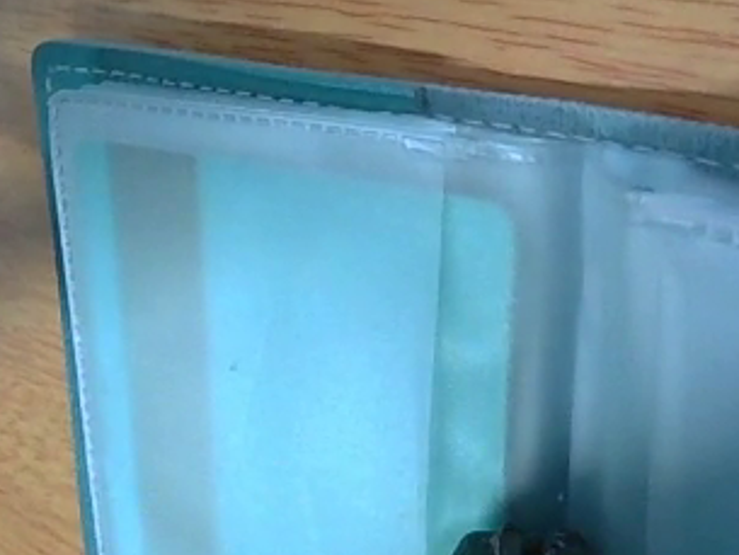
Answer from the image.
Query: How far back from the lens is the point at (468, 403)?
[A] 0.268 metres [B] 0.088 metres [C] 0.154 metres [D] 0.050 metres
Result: [B]
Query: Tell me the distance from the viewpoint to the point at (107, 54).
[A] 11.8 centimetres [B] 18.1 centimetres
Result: [A]
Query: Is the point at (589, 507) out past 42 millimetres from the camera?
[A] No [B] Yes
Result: [B]
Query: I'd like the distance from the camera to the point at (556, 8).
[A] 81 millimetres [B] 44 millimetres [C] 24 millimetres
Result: [A]
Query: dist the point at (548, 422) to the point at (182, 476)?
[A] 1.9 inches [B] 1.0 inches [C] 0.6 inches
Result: [A]
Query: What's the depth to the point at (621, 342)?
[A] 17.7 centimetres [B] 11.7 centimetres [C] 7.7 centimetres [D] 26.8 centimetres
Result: [C]
